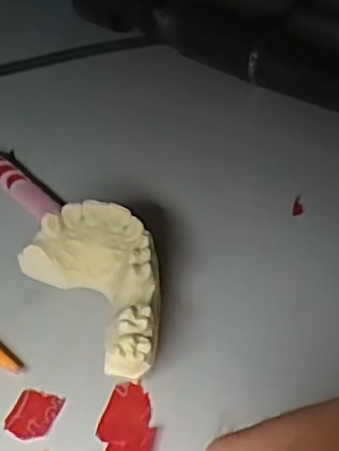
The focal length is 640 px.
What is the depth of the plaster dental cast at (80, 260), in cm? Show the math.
Endpoints: (41, 218), (155, 358)
True size: about 6.1 cm
Apparent size = sqrt((155 - 41)^2 + (358 - 218)^2) = 181 px
Depth = focal length * true size / apparent size = 640 * 6.1 / 181 = 21.6 cm
